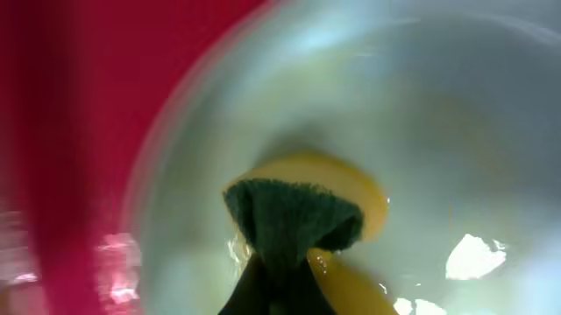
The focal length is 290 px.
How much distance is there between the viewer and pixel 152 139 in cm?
10.1

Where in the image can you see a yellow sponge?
[301, 218]

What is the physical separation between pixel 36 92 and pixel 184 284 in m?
0.088

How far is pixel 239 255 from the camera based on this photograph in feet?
0.356

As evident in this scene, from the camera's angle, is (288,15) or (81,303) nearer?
(288,15)

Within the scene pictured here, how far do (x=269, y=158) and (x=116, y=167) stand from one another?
2.20 inches

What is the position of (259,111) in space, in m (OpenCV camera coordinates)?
(-0.008, -0.016, 0.098)

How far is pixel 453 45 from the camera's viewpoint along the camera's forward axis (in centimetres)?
9.3

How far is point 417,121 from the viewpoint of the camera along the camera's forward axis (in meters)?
0.098

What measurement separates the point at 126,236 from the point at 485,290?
0.139 meters

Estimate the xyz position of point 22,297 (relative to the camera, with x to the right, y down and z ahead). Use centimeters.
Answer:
(-10.4, 5.6, 11.3)

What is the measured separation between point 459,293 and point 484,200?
38 millimetres

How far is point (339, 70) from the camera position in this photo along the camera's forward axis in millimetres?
95

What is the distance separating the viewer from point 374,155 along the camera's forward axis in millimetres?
101

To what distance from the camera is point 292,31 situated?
9.3cm

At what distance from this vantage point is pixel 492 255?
0.349ft

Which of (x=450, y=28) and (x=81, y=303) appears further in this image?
(x=81, y=303)
